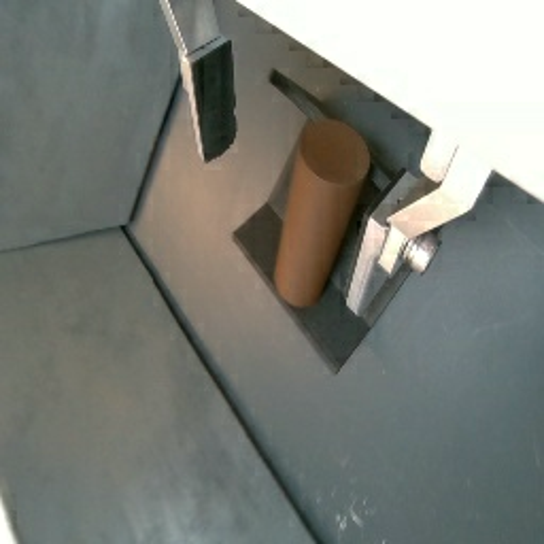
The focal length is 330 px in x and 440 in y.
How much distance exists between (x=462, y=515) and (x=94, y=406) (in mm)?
334

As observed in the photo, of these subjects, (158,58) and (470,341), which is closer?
(470,341)

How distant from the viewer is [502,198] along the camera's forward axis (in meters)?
0.210

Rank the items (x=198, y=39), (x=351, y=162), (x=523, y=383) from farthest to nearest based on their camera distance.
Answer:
1. (x=523, y=383)
2. (x=351, y=162)
3. (x=198, y=39)

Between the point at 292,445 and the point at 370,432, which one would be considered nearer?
the point at 370,432

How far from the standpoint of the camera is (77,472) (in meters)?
0.316

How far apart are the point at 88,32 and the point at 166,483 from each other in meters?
0.331

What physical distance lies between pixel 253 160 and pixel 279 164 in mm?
27

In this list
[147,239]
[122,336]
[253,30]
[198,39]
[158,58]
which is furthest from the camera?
[147,239]

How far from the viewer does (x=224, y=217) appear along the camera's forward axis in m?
0.330

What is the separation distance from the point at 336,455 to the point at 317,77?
0.240m

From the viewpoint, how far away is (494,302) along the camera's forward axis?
0.713ft

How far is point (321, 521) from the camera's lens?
0.990 ft

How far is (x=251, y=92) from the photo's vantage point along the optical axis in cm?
30.1

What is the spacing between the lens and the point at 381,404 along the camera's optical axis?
0.263 metres

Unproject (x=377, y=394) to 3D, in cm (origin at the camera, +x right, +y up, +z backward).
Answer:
(8.9, -7.3, -26.5)

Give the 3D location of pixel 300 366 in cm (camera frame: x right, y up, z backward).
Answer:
(3.1, -6.4, -30.0)

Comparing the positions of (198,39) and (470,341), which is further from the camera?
(470,341)

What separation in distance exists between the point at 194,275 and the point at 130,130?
5.33 inches

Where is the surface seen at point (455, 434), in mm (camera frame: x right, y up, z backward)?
(137, -88, -237)

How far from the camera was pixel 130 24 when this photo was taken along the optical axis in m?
0.314

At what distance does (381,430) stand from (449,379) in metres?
0.062

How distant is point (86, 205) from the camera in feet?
1.266
